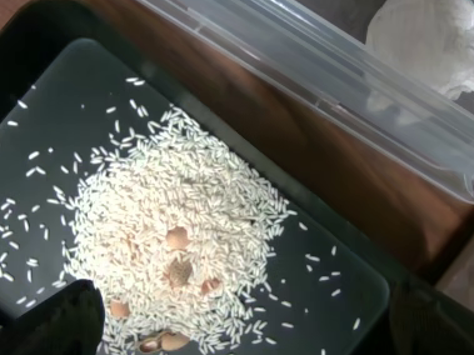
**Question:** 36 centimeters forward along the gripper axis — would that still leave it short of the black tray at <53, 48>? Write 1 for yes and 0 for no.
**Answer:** 0

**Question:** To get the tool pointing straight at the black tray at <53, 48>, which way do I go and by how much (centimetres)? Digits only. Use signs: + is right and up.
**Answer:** [-11.0, +2.6]

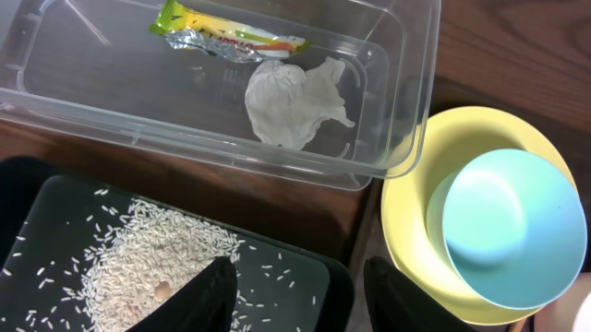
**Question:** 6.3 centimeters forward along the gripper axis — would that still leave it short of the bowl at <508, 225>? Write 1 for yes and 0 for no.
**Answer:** 1

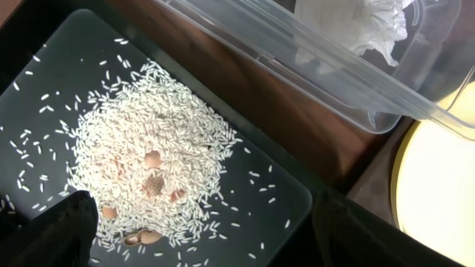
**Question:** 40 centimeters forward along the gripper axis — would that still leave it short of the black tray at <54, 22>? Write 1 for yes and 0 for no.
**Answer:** 0

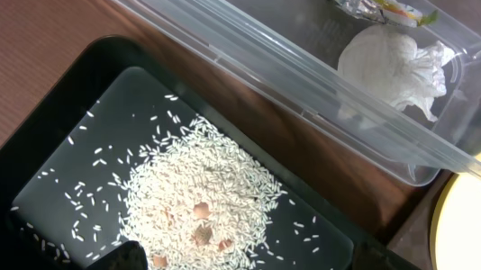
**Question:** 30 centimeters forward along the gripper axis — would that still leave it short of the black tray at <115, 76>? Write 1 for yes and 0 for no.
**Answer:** 0

